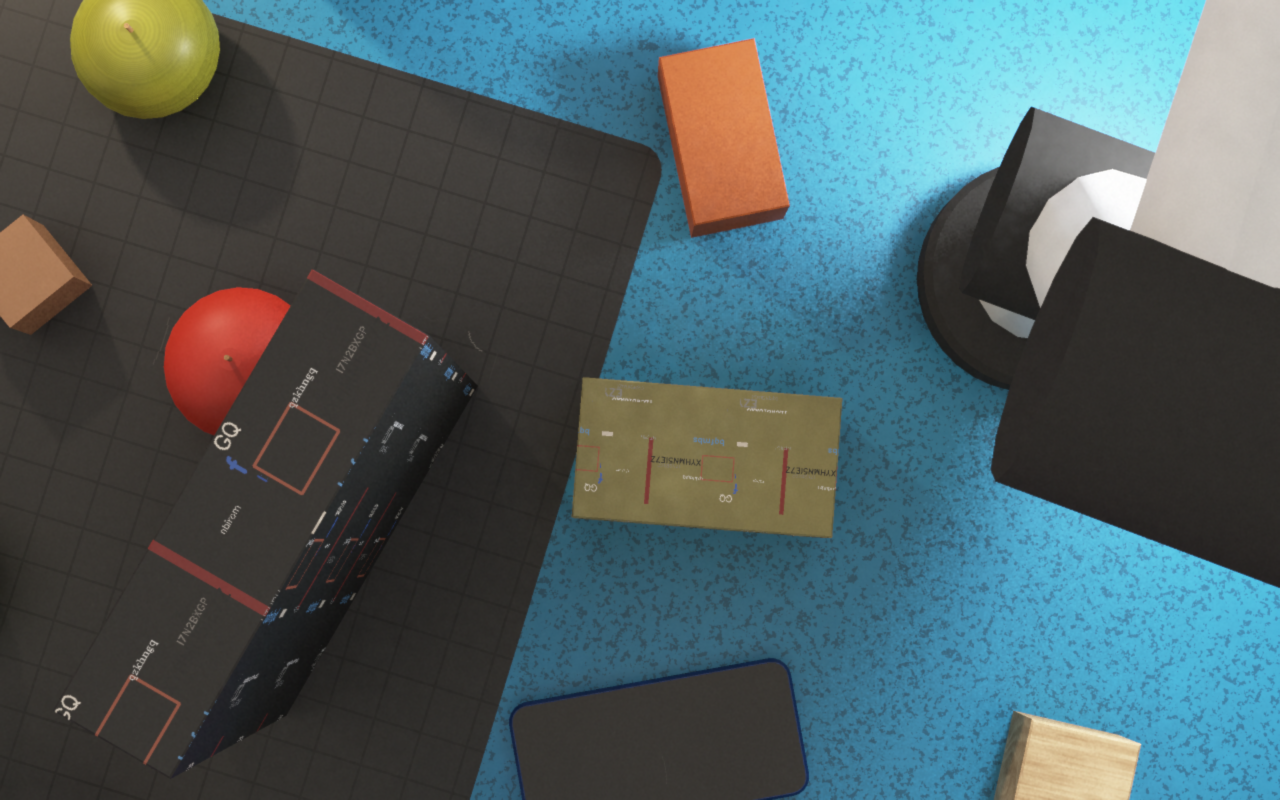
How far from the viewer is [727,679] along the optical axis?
3.797 ft

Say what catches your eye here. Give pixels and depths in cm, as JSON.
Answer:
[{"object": "cube", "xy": [35, 276], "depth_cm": 113.4}]

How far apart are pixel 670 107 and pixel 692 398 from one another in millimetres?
151

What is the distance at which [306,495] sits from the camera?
0.868 m

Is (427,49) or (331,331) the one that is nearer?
(331,331)

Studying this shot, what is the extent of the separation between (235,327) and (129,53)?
0.476 feet

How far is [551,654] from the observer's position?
116.6cm

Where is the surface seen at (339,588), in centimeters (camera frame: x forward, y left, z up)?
(106.8, 14.1, -8.9)

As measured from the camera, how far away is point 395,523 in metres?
1.155

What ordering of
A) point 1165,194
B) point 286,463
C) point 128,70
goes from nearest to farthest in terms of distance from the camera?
1. point 1165,194
2. point 286,463
3. point 128,70

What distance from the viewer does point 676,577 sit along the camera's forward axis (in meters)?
1.168

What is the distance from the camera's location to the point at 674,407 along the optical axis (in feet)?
3.582

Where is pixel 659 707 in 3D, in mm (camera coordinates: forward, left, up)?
(1156, -10, -156)

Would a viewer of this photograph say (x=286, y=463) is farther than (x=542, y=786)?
No

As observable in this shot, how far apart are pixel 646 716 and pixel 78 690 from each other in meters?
0.368

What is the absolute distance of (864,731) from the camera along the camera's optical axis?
1165mm

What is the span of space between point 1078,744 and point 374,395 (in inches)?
17.01

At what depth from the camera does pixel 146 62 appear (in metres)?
1.116
